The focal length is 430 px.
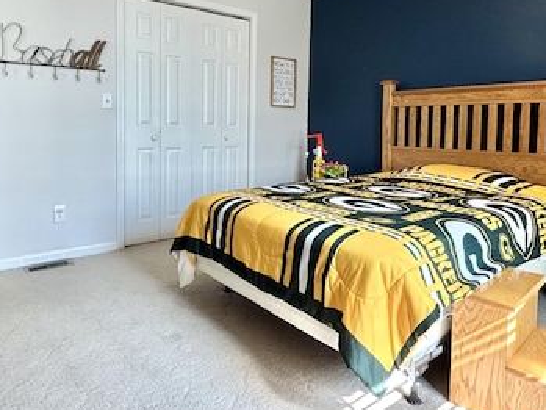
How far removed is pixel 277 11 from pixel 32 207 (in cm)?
287

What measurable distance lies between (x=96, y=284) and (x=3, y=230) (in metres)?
0.81

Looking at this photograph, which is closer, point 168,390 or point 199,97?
point 168,390

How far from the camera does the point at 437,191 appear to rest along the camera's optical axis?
105 inches

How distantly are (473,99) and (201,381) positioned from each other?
107 inches

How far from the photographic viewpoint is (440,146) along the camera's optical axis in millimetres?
3413

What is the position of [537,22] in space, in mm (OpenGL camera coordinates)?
(1817, 1259, -2786)

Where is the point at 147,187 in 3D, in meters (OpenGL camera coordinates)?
(-1.08, 0.18, -3.70)

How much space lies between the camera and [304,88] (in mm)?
4550

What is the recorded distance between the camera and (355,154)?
4205mm

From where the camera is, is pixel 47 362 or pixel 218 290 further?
pixel 218 290

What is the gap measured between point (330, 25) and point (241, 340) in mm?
3326

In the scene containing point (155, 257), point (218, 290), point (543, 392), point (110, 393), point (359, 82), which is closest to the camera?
point (543, 392)

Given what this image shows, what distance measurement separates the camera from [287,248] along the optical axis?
185 cm

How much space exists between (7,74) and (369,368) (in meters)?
2.88

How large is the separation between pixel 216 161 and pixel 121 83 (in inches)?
45.1

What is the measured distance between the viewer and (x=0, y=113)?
2.84 metres

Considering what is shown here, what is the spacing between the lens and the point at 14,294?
262cm

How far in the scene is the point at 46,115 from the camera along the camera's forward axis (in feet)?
9.94

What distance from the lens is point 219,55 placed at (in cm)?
386

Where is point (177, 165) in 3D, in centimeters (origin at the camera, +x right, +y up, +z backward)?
(-86, 38, -384)

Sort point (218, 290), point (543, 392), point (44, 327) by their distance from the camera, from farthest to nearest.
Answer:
point (218, 290) → point (44, 327) → point (543, 392)

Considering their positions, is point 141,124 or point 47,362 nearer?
point 47,362
